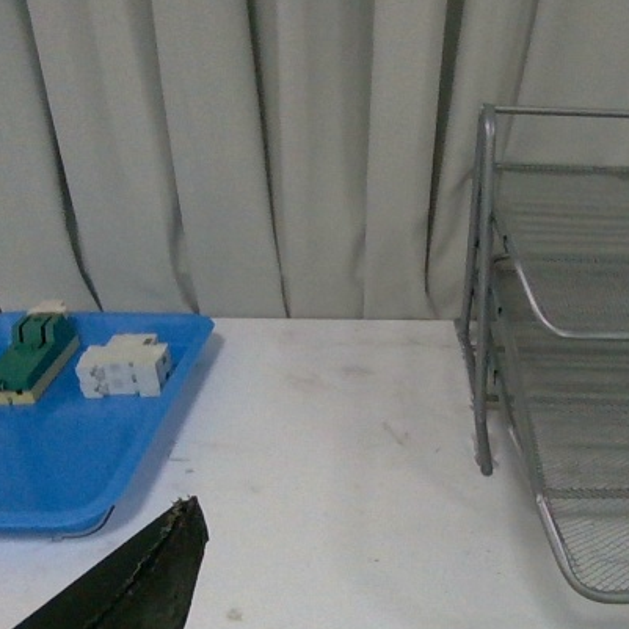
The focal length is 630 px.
- required jaw opening for the white block at (123,366) (centimeters): 8.2
- depth reading for the green terminal block at (29,356) (centimeters): 59.5
- the green terminal block at (29,356) to the white block at (123,366) dist (centimeters): 10.6
